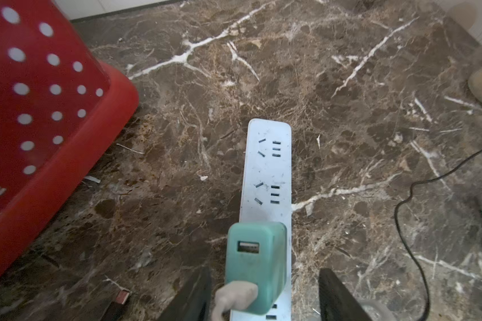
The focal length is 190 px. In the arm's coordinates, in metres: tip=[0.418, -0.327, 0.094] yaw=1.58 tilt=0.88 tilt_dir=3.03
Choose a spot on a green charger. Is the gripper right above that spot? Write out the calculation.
Green charger: at (256, 265)
Where the gripper would land: (263, 277)
Gap right in the picture ≈ -0.004 m
Gap up in the picture ≈ 0.005 m
Picture right, in the arm's axes = (cos(yaw), sin(yaw)) = (cos(1.58), sin(1.58)) = (-0.009, 1.000)
Picture up, in the arm's axes = (-sin(yaw), cos(yaw)) = (-1.000, -0.009)
Move = gap right × picture right + gap up × picture up = -0.004 × (-0.009, 1.000) + 0.005 × (-1.000, -0.009) = (-0.005, -0.004) m
Goal = tip + move = (0.418, -0.327) + (-0.005, -0.004) = (0.413, -0.331) m
Length of the move = √((-0.005)² + (-0.004)²) = 0.006 m
Lined up (within 0.02 m)? 0.006 < 0.02, so yes
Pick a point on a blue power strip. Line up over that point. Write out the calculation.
Blue power strip: at (265, 165)
Where the gripper would land: (263, 277)
Gap right in the picture ≈ 0.010 m
Gap up in the picture ≈ 0.081 m
Picture right, in the arm's axes = (cos(yaw), sin(yaw)) = (cos(1.58), sin(1.58)) = (-0.009, 1.000)
Picture up, in the arm's axes = (-sin(yaw), cos(yaw)) = (-1.000, -0.009)
Move = gap right × picture right + gap up × picture up = 0.010 × (-0.009, 1.000) + 0.081 × (-1.000, -0.009) = (-0.081, 0.009) m
Goal = tip + move = (0.418, -0.327) + (-0.081, 0.009) = (0.337, -0.318) m
Length of the move = √((-0.081)² + 0.009²) = 0.081 m
Lined up to begin with (within 0.02 m)? 0.081 ≥ 0.02, so no
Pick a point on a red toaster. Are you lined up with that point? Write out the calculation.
Red toaster: at (46, 117)
Where the gripper would land: (263, 277)
Gap right in the picture ≈ -0.142 m
Gap up in the picture ≈ 0.088 m
Picture right, in the arm's axes = (cos(yaw), sin(yaw)) = (cos(1.58), sin(1.58)) = (-0.009, 1.000)
Picture up, in the arm's axes = (-sin(yaw), cos(yaw)) = (-1.000, -0.009)
Move = gap right × picture right + gap up × picture up = -0.142 × (-0.009, 1.000) + 0.088 × (-1.000, -0.009) = (-0.087, -0.143) m
Goal = tip + move = (0.418, -0.327) + (-0.087, -0.143) = (0.331, -0.470) m
Length of the move = √((-0.087)² + (-0.143)²) = 0.167 m
Lined up (within 0.02 m)? 0.167 ≥ 0.02, so no
